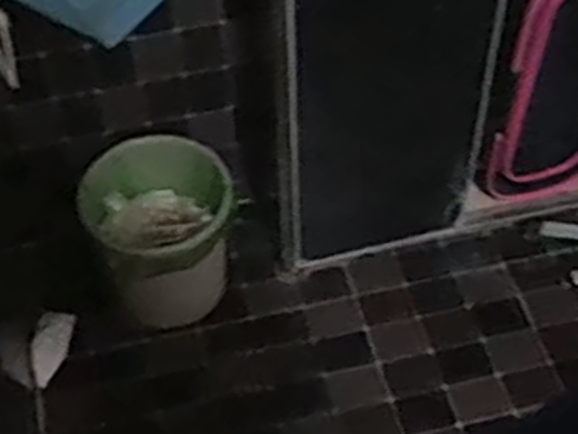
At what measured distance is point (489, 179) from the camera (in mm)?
1798

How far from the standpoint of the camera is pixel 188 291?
1.743 m

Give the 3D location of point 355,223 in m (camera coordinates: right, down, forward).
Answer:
(0.124, 0.013, 1.753)

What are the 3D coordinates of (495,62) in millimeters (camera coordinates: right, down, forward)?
(353, -264, 1618)

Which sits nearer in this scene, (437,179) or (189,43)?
(189,43)

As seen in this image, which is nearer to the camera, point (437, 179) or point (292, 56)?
point (292, 56)

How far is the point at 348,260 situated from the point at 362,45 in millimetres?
461

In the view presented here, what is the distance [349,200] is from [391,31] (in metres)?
0.350

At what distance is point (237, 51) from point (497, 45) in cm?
43.8

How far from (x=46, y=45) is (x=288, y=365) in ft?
2.251

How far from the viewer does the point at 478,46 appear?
1580mm

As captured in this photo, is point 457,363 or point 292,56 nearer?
point 292,56

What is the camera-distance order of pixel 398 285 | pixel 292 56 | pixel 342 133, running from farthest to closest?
pixel 398 285
pixel 342 133
pixel 292 56

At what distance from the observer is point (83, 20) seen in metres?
1.123

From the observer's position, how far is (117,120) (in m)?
1.680

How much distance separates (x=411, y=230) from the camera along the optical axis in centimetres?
180.5

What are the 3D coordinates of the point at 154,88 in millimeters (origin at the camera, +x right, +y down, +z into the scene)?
(-235, -224, 1656)

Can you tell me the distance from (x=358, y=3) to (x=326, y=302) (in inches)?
23.24

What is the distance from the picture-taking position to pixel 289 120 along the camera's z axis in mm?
1557

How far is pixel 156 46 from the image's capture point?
62.37 inches

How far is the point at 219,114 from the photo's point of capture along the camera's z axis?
1.711 meters

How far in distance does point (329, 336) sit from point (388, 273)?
192 millimetres

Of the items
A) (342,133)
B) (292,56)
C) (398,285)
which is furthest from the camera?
(398,285)
